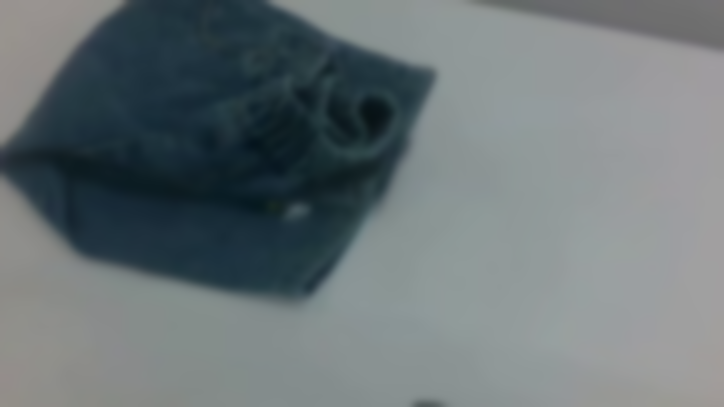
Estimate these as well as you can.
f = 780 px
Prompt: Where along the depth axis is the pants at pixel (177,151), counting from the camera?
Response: 0.542 m

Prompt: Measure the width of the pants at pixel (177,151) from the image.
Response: 0.257 m

